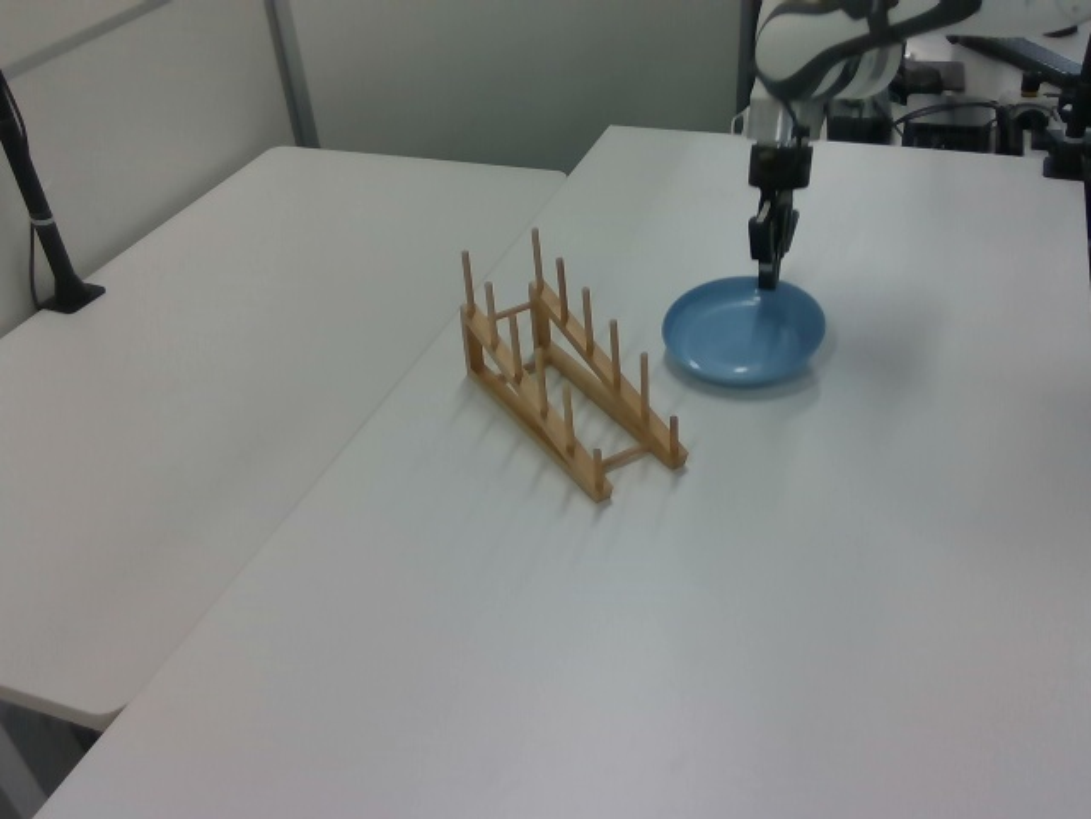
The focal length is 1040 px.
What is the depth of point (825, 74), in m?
1.107
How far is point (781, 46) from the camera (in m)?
1.108
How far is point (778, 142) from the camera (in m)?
1.260
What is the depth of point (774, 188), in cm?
127.1
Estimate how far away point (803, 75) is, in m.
1.109
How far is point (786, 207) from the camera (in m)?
1.288
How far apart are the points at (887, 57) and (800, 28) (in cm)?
12.9
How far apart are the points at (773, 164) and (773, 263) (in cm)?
12.6
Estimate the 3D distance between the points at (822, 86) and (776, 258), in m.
0.244
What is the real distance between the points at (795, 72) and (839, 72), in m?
0.052
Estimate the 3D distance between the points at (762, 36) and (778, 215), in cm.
23.5
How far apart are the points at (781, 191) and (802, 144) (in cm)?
6.1
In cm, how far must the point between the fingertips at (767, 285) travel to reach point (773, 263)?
3.5
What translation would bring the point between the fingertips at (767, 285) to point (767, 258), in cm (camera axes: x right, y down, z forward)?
-0.6, -3.1, -2.8
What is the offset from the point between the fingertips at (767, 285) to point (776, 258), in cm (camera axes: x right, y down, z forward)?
0.5, -3.1, -2.9
